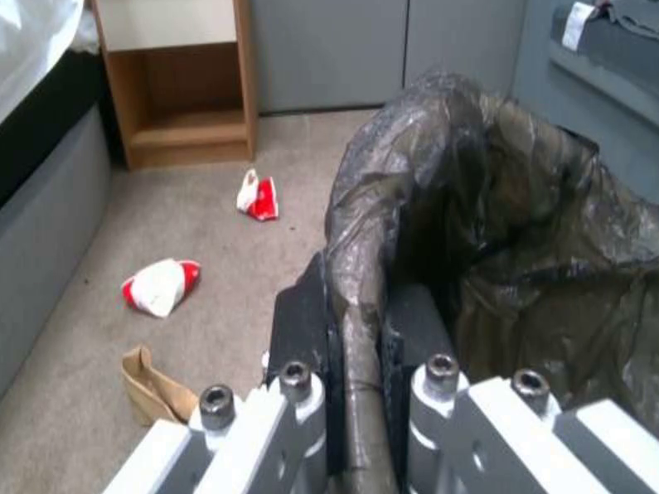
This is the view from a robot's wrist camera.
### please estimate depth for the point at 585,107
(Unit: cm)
Close to 116.4 centimetres.

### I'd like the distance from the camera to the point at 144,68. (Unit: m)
I'd estimate 1.367 metres.

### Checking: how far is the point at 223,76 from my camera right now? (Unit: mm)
The depth is 1454 millimetres.

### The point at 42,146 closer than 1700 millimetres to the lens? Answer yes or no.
Yes

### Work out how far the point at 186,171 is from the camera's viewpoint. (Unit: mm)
It's 1273 millimetres away.

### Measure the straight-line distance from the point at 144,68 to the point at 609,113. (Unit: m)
That's roughly 1.385 metres.

